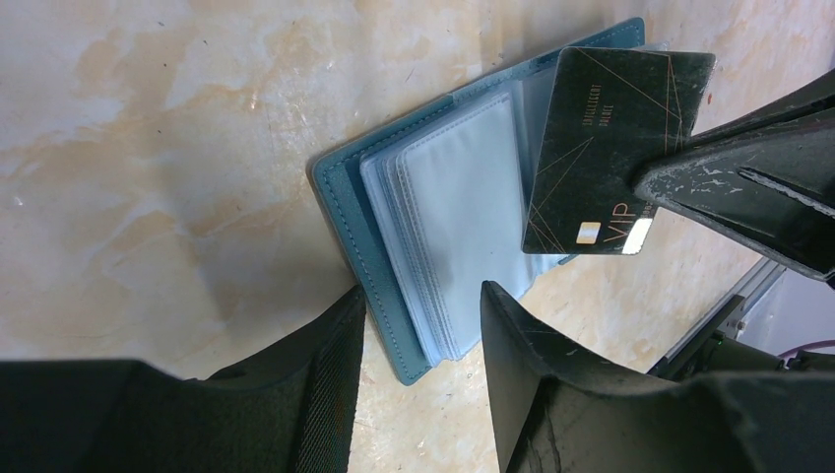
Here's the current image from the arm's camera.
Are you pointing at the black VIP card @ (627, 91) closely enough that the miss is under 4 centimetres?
No.
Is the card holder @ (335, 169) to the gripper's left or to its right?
left
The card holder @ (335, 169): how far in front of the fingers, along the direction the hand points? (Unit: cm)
1.7
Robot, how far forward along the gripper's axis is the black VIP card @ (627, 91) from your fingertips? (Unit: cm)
5.6
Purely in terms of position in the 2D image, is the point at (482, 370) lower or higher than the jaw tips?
Lower.
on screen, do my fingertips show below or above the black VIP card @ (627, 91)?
Below.
